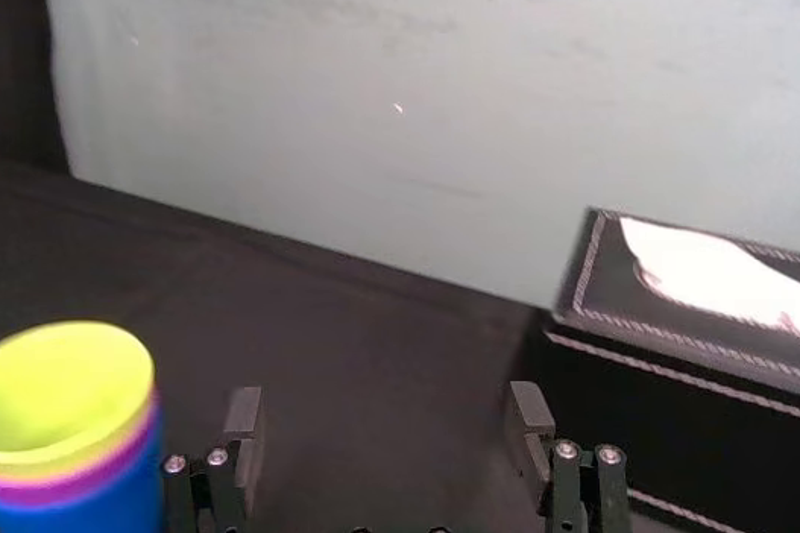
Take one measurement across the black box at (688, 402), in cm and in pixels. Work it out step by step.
Actual size ≈ 13.3 cm
Opposite edges: (664, 512), (726, 238)
Size in pixels = √((726 − 664)² + (512 − 238)²) = 281 px
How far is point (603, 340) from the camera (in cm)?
25.4
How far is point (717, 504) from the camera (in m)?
0.262
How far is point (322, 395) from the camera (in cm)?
34.6
